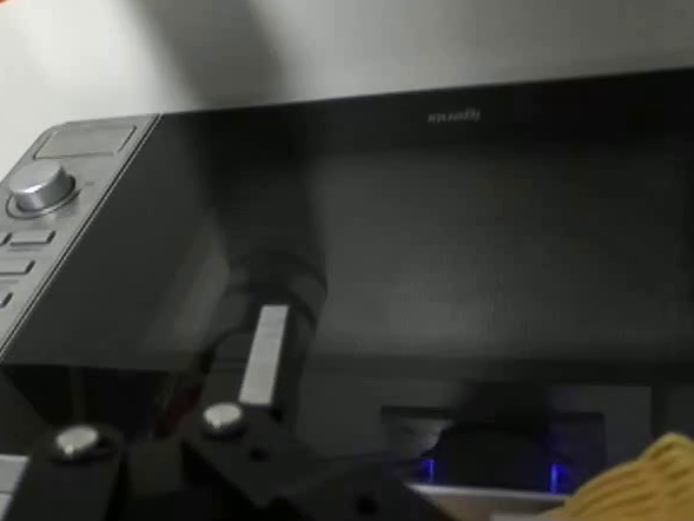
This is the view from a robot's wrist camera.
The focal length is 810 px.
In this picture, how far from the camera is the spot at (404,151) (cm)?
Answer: 38.8cm
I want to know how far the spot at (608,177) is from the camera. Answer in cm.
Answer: 34.0cm
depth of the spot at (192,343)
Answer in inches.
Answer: 12.6in
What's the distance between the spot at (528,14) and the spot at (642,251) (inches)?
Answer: 6.0in
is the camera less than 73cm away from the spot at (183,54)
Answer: yes
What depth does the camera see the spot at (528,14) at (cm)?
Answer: 39.9cm
